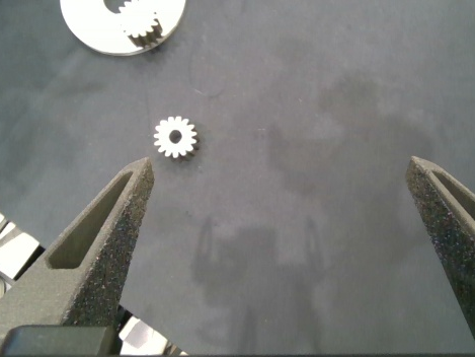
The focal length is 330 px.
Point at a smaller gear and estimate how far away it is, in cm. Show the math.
Location: (176, 133)
Opposite edges: (154, 136), (194, 136)
Size in pixels = 194 - 154 = 40 px
Actual size ≈ 4.1 cm
Distance = focal length × actual size / size in pixels = 330 × 4.1 / 40 = 33.8 cm
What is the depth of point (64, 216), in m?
0.347
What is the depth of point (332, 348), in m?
0.328
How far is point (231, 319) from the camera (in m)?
0.333
